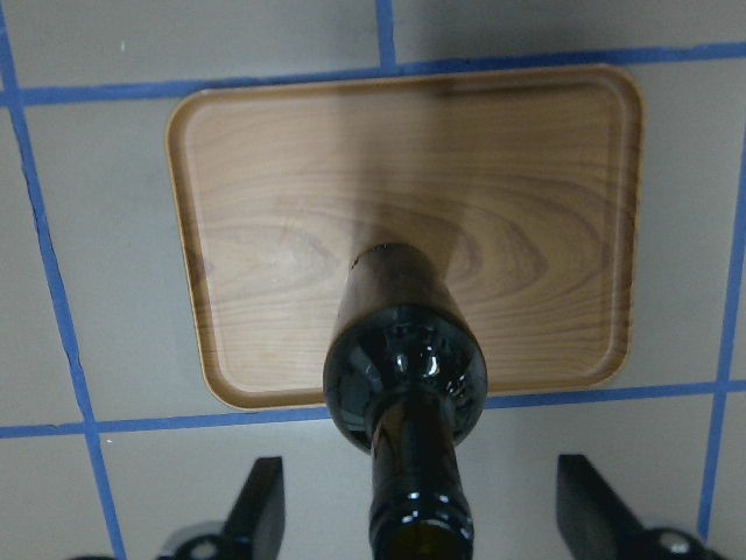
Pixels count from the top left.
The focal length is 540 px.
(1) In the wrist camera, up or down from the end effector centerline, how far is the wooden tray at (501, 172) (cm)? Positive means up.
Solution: 10.9
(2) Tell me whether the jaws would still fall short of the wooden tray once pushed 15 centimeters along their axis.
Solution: Yes
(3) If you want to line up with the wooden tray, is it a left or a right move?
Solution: right
